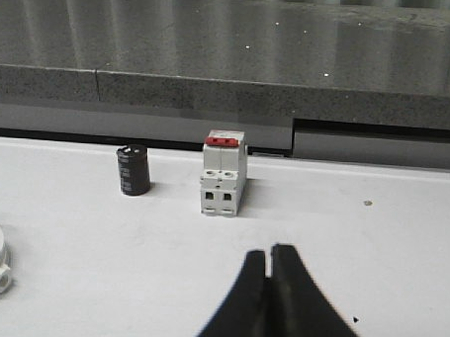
how long is the black cylinder at (134, 154) 5.3 centimeters
need distance the black cylinder at (134, 154) to the white breaker at (224, 179) 9.6 centimeters
